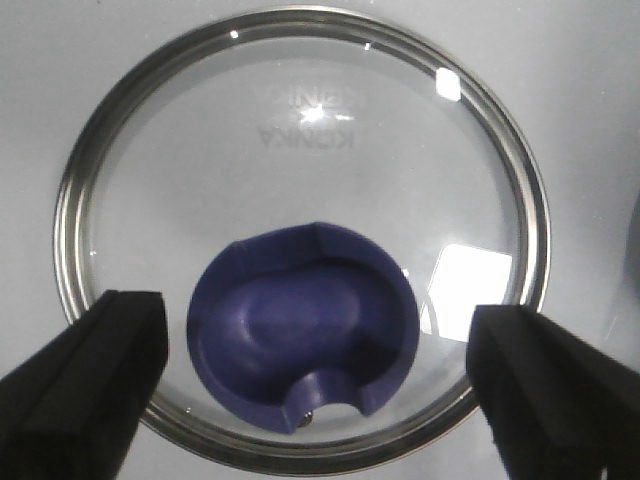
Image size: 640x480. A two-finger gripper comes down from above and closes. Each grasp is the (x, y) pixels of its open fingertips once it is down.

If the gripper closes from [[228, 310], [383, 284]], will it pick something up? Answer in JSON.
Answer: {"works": false, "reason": "too_narrow"}

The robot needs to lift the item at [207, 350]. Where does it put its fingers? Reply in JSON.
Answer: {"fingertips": [[173, 283], [433, 298]]}

